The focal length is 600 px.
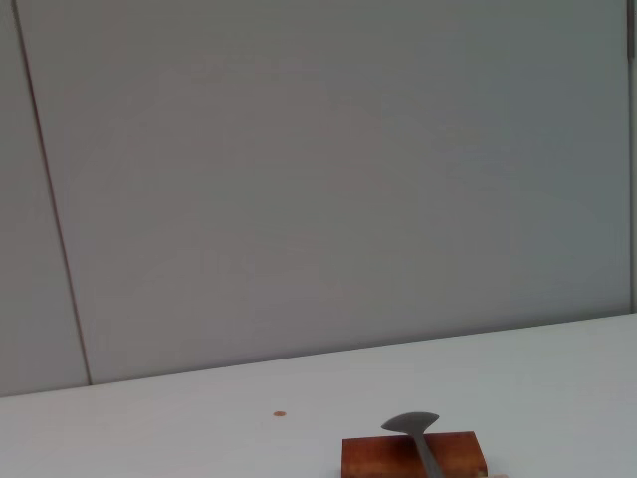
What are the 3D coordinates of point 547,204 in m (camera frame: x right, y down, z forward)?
(0.167, -0.026, 0.433)

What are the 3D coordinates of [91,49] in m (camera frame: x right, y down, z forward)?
(-0.140, -0.122, 0.389)

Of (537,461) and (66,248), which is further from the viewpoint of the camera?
(66,248)

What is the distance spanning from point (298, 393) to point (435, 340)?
0.119 metres

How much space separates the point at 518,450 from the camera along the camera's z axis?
287 millimetres

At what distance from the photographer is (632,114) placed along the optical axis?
42.5cm

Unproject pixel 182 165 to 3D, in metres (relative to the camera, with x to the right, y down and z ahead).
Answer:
(-0.087, -0.051, 0.407)

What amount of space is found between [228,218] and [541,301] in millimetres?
236

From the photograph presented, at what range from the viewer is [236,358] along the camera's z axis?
0.438 m

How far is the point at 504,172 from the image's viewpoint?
42.6 centimetres

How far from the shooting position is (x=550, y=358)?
1.269 feet

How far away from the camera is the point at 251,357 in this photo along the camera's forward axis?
438 millimetres

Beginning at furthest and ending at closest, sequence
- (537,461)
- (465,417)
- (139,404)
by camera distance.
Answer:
1. (139,404)
2. (465,417)
3. (537,461)

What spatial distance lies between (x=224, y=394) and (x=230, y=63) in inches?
8.45

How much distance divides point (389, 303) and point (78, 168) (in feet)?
0.763

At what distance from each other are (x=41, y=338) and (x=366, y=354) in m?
0.226

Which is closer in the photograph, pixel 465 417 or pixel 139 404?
pixel 465 417

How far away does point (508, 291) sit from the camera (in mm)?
444

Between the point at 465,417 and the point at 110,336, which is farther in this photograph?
the point at 110,336

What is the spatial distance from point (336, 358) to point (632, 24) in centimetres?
30.4

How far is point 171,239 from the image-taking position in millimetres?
417

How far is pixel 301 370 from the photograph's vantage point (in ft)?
1.360

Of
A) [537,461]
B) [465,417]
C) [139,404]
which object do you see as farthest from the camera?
[139,404]
